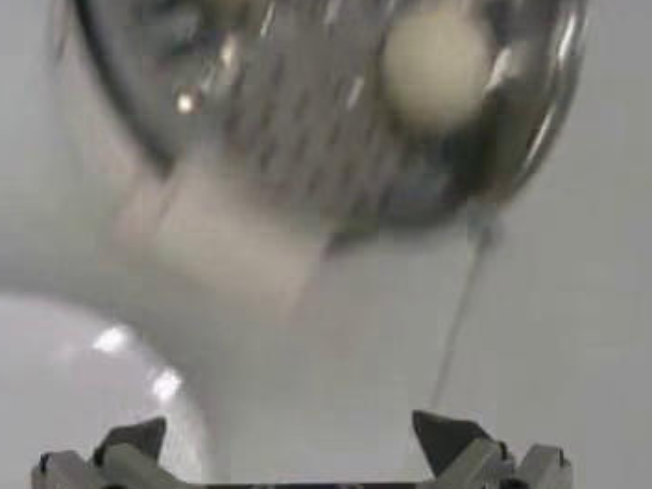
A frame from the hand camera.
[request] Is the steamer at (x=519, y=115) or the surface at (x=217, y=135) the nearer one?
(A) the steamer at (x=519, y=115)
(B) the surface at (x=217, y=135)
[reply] (B)
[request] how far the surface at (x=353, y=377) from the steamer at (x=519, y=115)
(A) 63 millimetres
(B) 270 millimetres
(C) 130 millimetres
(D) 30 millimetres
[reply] (B)
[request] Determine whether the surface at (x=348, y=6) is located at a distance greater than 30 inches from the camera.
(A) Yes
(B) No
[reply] (B)
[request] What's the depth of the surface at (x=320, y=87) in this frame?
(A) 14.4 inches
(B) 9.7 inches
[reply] (A)
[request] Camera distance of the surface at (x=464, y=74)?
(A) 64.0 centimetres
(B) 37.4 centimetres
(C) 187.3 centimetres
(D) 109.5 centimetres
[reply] (B)
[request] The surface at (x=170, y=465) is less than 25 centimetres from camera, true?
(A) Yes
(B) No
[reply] (B)
